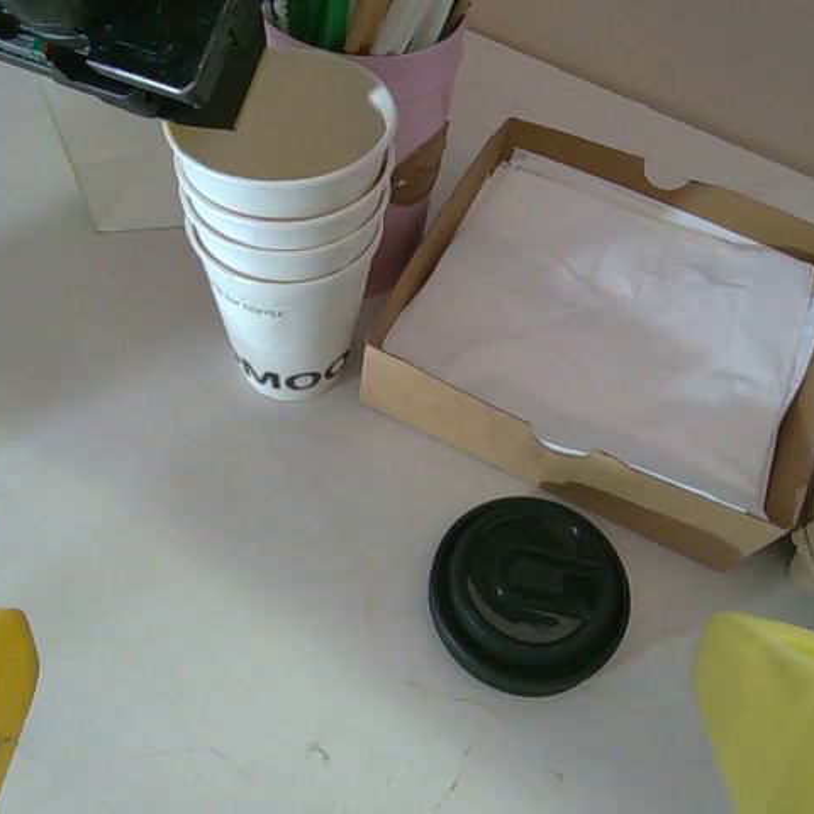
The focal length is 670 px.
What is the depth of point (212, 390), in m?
0.374
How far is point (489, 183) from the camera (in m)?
0.431
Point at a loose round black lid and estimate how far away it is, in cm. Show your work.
Pixel: (528, 594)
Edges: (454, 523), (600, 668)
Span in pixels = √((600 − 454)² + (668 − 523)²) = 206 px
Real span ≈ 8.8 cm
Distance from the camera = focal length × real span / span in pixels = 670 × 8.8 / 206 = 28.6 cm
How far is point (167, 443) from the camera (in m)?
0.355
